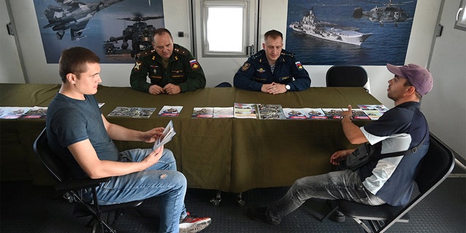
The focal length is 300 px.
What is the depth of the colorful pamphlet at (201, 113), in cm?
219.1
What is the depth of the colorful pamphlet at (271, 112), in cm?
221.1
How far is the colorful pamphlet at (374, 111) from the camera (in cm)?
227.9
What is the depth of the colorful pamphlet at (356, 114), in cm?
218.6
